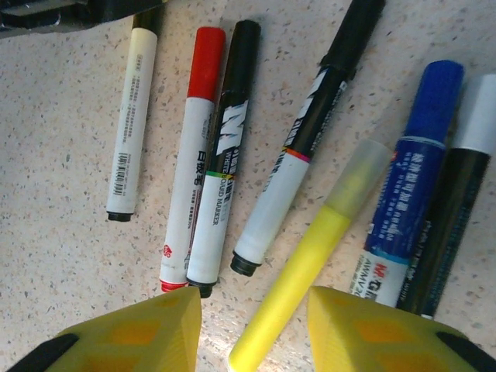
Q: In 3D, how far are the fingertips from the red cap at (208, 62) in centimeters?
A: 12.7
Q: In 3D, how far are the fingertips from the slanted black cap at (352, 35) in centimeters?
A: 12.2
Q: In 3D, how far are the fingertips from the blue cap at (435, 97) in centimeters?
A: 10.8
